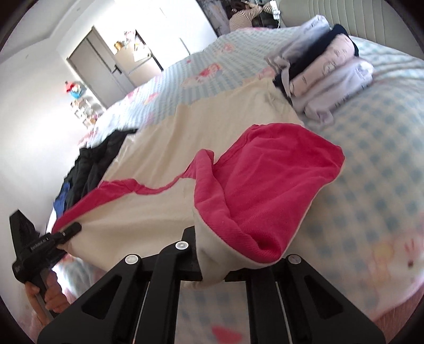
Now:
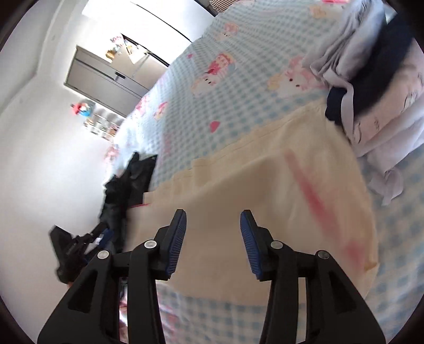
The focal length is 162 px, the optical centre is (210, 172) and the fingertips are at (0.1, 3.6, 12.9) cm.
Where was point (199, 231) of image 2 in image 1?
[161, 169]
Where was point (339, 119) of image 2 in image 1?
[280, 83]
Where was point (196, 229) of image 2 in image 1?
[160, 165]
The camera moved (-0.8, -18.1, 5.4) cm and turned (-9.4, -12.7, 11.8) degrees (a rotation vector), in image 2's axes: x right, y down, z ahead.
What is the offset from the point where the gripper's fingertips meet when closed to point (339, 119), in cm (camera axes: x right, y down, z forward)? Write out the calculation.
Same point in image 1: (280, 83)
Lens distortion: too large to triangulate
Depth: about 14.5 cm
Right of the camera: about 15.9 cm
Down from the camera: about -6.6 cm
Offset = (right, down, depth) - fingertips = (15.9, -6.6, 14.5) - (0.1, 3.6, 12.9) = (15.8, -10.2, 1.6) cm
Between the fingers? no
